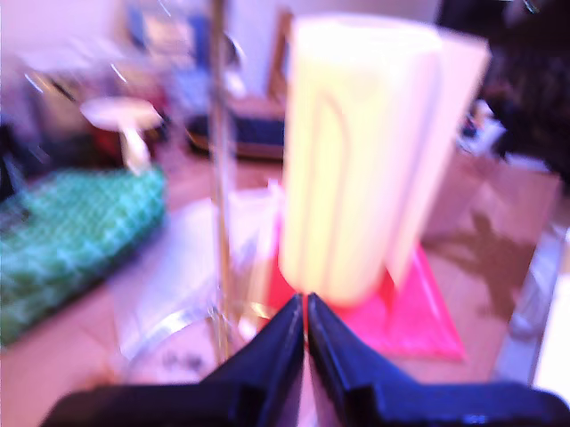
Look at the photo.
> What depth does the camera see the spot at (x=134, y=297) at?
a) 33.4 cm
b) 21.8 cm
a
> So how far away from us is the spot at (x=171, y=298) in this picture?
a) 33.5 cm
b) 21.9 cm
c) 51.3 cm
a
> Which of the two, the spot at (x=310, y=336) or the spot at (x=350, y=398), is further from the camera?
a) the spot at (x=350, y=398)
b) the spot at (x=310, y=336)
b
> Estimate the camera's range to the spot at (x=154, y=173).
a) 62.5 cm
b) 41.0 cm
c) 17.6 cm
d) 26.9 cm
b
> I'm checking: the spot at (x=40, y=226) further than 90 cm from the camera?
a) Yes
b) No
b
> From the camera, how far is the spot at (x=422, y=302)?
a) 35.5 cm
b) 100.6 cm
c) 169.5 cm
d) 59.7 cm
a
